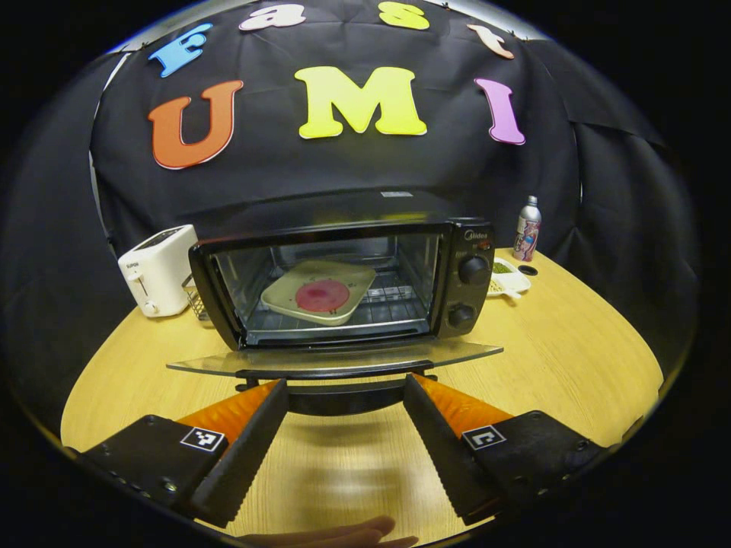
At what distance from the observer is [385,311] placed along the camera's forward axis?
31.9 cm

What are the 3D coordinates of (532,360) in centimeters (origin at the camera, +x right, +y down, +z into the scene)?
(23.2, 13.0, 25.6)

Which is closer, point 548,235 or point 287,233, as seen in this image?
point 287,233

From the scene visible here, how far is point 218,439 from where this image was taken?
5.7 cm

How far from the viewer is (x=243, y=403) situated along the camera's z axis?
98 mm

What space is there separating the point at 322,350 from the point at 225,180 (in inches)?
20.49

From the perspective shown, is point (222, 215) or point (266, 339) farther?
point (222, 215)

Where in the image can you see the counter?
(571,365)

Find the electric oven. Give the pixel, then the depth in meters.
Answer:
(350, 281), 0.357 meters

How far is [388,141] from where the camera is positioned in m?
0.522

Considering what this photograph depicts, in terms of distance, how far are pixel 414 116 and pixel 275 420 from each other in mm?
705

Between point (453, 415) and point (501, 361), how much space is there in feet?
0.751

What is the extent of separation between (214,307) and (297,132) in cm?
49.5

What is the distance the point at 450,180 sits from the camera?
584 mm

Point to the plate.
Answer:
(320, 291)

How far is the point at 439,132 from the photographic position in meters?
0.522

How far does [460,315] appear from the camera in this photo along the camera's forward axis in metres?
0.271

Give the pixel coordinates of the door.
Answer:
(335,358)

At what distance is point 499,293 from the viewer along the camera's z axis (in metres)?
0.379

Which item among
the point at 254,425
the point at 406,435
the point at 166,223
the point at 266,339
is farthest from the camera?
the point at 166,223

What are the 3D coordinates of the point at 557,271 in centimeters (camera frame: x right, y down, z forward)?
(46.8, -1.1, 45.7)
